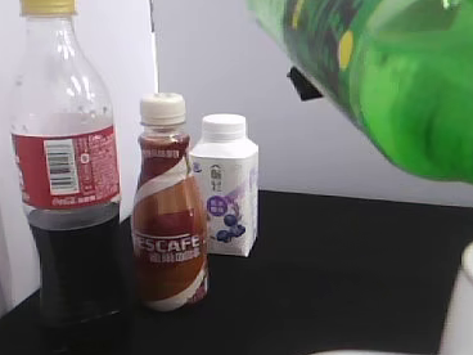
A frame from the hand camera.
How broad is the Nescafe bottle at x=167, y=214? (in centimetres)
4.7 cm

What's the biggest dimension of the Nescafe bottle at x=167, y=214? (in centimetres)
14.7 cm

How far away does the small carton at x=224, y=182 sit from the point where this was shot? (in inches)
20.2 in

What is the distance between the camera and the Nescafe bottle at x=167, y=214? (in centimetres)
42.7 cm

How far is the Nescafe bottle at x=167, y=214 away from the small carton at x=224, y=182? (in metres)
0.100 m

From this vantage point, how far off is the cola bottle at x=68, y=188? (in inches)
14.0 in

